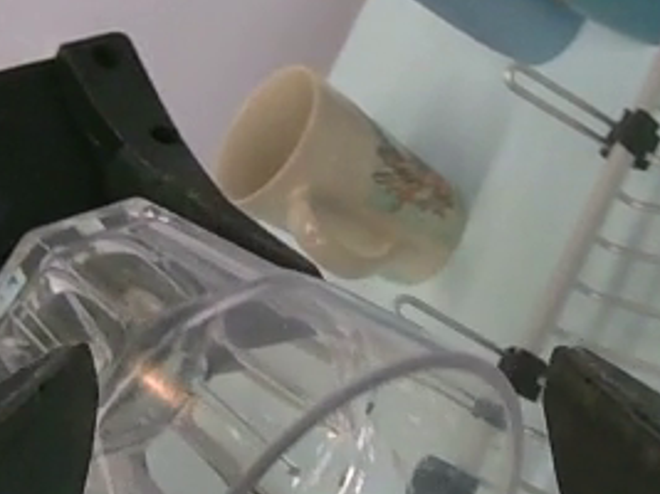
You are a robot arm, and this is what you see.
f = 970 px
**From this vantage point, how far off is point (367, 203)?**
0.557 metres

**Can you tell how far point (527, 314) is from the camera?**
0.537 metres

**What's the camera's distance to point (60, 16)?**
0.774 metres

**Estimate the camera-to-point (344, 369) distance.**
0.142 metres

